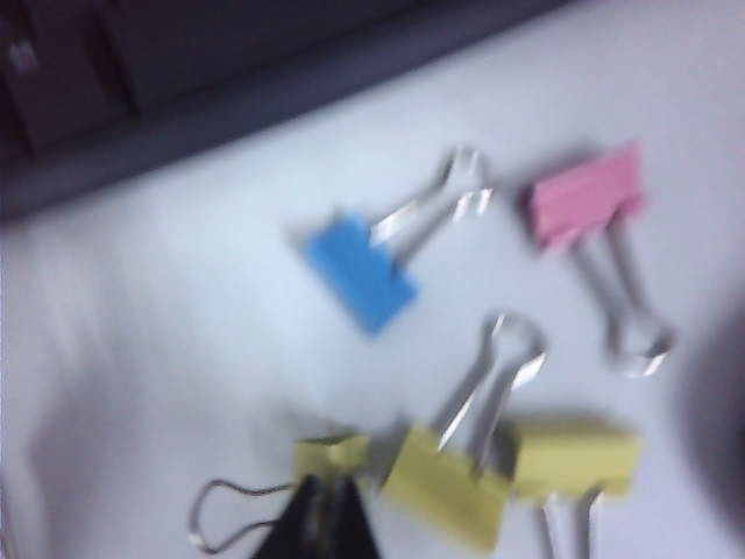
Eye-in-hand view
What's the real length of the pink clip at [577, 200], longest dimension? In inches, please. 1.0 in
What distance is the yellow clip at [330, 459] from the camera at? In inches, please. 4.4 in
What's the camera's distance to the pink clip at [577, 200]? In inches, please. 4.7 in
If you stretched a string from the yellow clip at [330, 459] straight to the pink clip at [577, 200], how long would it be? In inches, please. 3.1 in
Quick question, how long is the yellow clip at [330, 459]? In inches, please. 0.6 in
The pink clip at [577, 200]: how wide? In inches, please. 0.6 in
